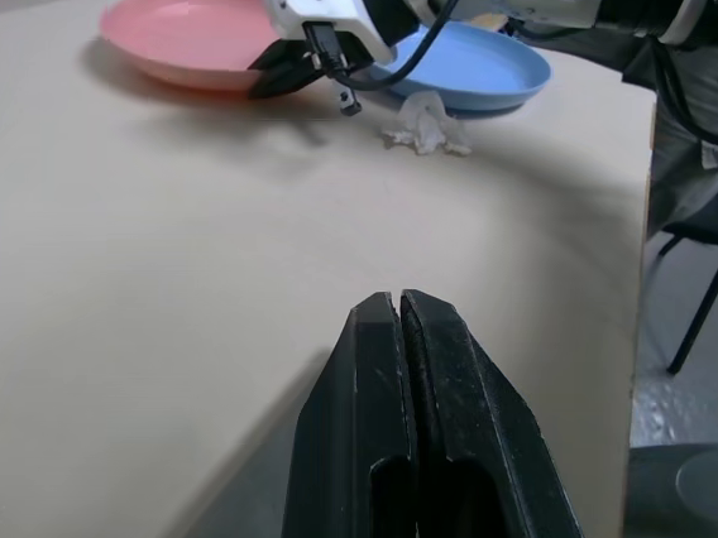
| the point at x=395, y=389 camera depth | 0.066 m. |
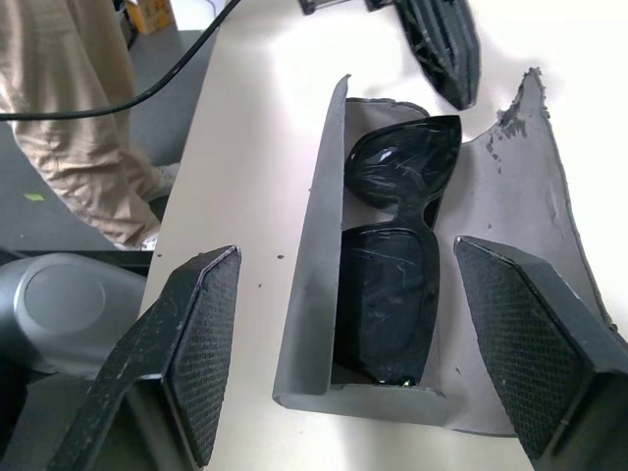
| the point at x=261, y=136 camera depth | 0.223 m. |
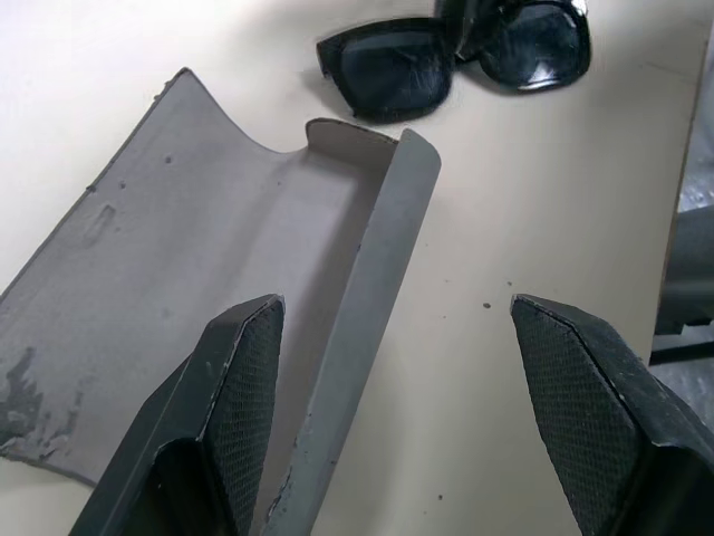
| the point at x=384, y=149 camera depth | 0.176 m. |
